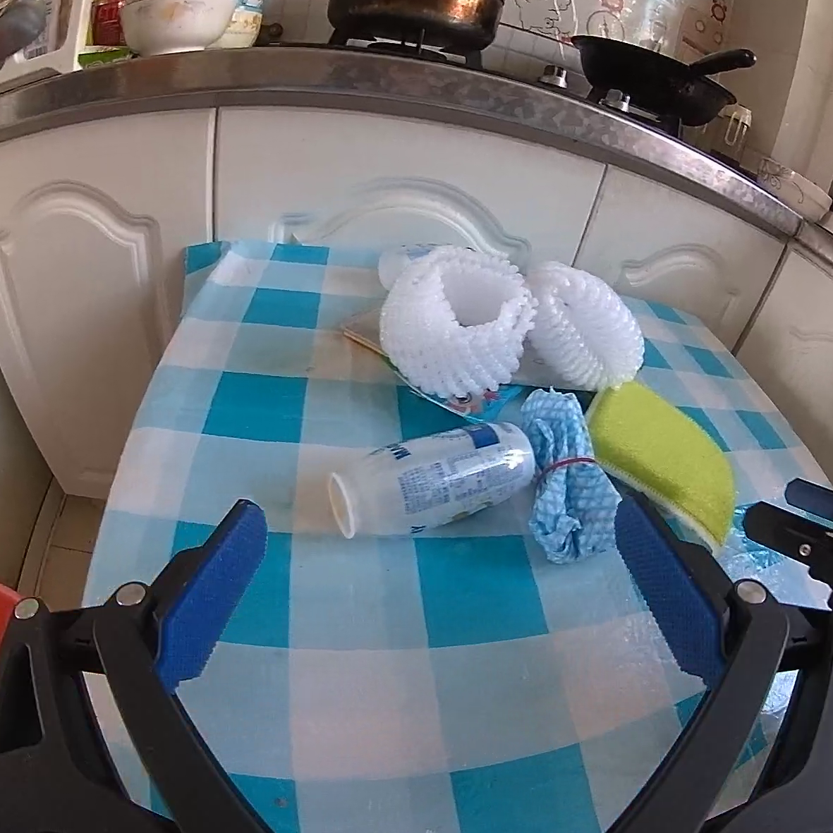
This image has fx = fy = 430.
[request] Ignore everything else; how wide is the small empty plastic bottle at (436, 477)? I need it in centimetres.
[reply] 4.0 centimetres
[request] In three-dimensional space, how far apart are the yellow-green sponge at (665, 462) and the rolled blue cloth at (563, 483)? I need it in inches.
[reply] 3.5 inches
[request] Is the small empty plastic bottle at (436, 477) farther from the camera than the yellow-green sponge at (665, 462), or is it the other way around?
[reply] the yellow-green sponge
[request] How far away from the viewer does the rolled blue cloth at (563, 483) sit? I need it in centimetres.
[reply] 20.3 centimetres
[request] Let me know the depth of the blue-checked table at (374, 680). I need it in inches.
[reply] 5.4 inches
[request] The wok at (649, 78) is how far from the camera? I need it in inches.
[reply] 19.7 inches
